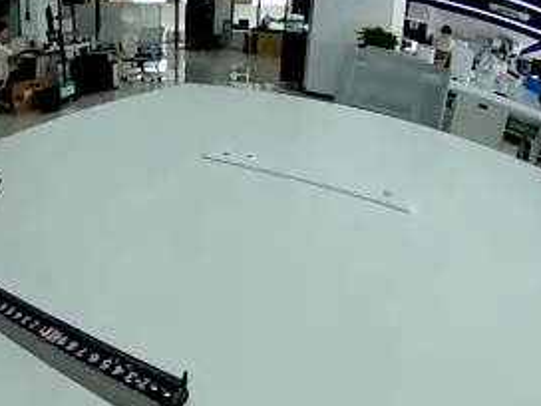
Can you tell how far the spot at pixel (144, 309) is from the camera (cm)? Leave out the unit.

28.9

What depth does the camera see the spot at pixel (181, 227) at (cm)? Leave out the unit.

40.6

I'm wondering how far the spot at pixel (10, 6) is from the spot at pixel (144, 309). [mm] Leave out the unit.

6590

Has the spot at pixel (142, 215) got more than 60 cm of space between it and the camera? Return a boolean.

False

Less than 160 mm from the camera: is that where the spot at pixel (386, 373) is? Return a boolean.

False

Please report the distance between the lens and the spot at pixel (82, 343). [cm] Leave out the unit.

23.3

